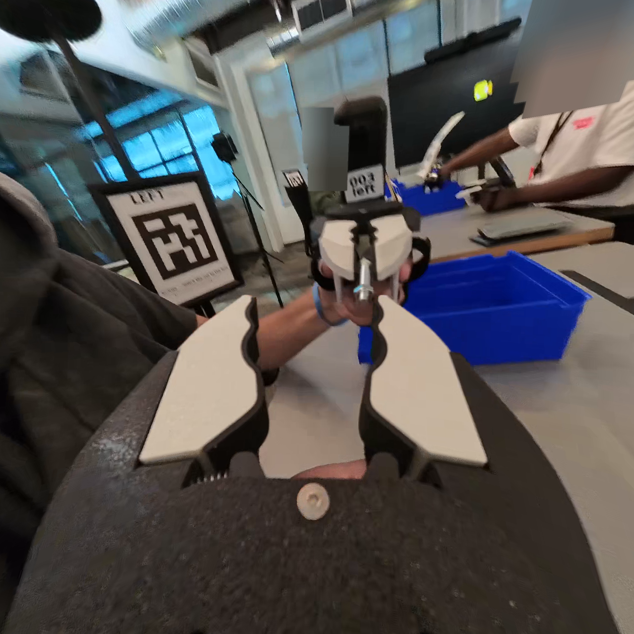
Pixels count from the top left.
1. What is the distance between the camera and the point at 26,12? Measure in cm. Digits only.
107.3
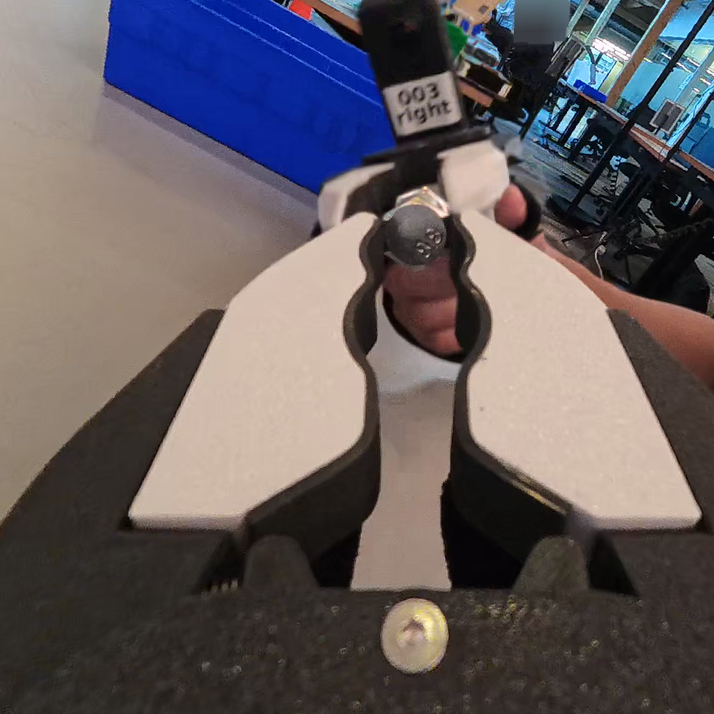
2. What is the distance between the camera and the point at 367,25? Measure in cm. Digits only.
25.9
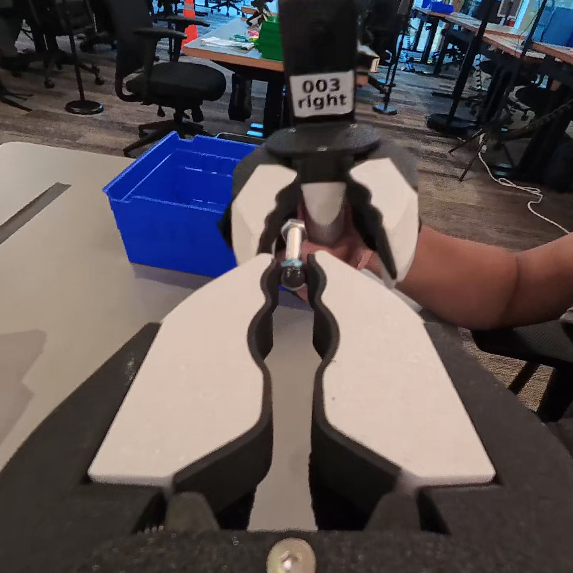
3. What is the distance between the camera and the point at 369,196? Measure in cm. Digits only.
20.1
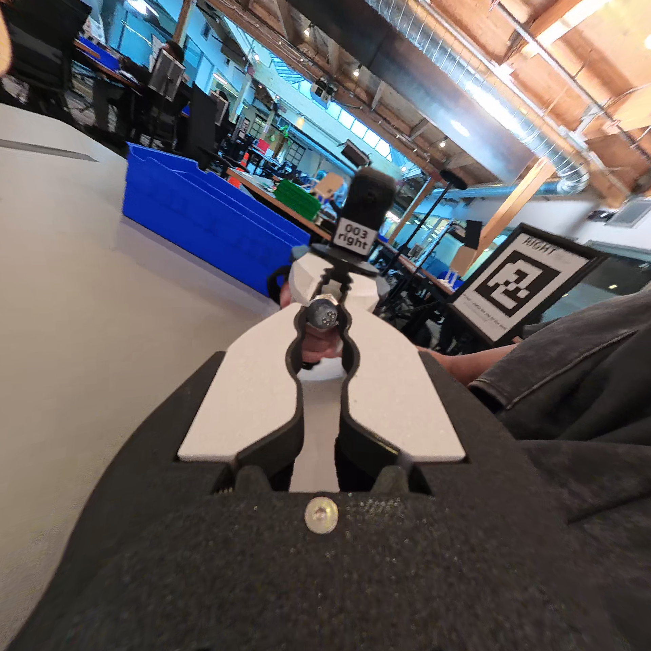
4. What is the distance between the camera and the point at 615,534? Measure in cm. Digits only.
21.3
